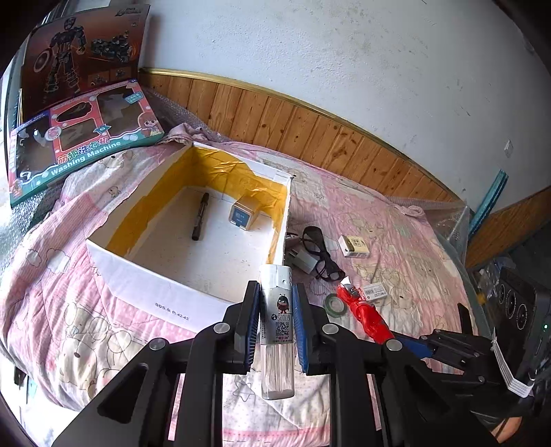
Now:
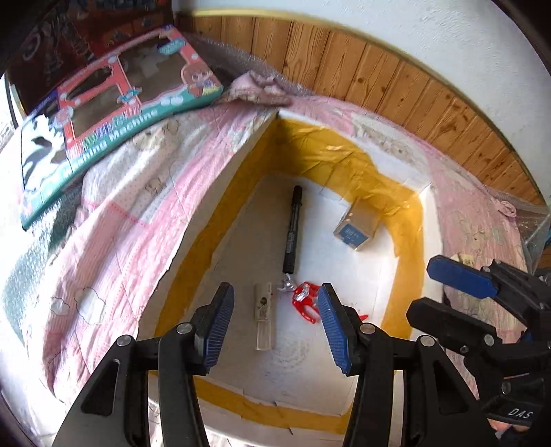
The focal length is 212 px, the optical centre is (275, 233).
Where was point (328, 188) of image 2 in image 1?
[226, 194]
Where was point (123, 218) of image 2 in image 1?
[91, 207]
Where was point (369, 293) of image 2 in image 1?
[256, 255]
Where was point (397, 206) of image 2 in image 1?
[275, 199]
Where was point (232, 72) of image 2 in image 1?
[172, 122]
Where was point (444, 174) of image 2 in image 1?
[337, 189]
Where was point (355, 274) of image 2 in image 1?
[245, 243]
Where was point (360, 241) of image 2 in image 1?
[245, 220]
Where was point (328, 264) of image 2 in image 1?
[224, 236]
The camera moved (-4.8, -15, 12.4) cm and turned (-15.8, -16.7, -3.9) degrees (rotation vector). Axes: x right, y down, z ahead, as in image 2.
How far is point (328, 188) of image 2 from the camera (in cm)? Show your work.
In image 1: (226, 194)
Lens distortion: small
With the camera's turn undone = (226, 194) rotated by (15.8, 16.7, 3.9) degrees = (292, 129)
Disparity in y = 129 − 188 = -59 px
Pixels from centre = 129 − 233 = -104 px
Depth = (focal length × move down − pixels from centre × move ahead) ÷ disparity = (212 × (-15) − (-104) × 12.4) ÷ (-59) = (-3180 − (-1289.6)) ÷ (-59) = -1890.4 ÷ (-59) = 32.0 cm
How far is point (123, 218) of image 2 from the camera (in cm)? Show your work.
In image 1: (91, 207)
Lens distortion: too large to triangulate
Depth ≈ 25.0 cm
